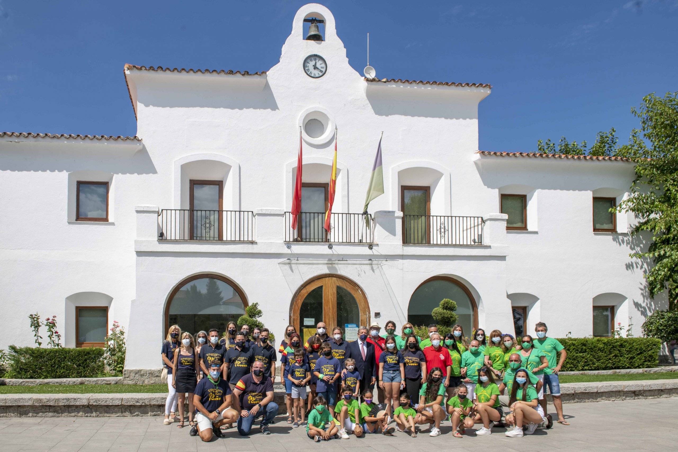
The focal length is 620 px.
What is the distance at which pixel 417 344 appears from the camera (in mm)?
11227

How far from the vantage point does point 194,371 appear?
10844 mm

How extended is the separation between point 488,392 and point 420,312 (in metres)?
7.22

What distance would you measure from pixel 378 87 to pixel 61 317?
36.5ft

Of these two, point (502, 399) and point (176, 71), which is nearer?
point (502, 399)

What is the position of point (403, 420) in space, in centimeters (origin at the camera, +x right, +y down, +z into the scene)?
(108, 325, 1035)

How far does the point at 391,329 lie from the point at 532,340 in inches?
102

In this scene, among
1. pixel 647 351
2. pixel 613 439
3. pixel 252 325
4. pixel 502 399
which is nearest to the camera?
pixel 613 439

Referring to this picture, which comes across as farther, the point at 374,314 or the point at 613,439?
the point at 374,314

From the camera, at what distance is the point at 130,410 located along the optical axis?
1138cm

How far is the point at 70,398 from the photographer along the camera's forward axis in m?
11.2

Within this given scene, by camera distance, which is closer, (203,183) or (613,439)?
(613,439)

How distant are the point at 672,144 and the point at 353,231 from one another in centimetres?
1020

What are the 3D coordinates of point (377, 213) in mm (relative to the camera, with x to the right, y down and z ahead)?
(1059, -362, 17281)

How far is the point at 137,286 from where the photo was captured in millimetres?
15836

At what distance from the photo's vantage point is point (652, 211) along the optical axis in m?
19.1

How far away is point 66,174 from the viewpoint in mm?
17125

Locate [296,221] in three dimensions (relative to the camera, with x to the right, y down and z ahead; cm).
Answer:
(-119, -13, 1728)

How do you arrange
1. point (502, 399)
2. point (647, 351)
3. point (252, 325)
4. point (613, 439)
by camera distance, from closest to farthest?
point (613, 439)
point (502, 399)
point (252, 325)
point (647, 351)

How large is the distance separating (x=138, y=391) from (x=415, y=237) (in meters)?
9.18

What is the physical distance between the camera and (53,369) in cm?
1556

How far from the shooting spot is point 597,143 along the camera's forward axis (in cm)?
3334

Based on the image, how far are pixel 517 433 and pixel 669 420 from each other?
330 centimetres
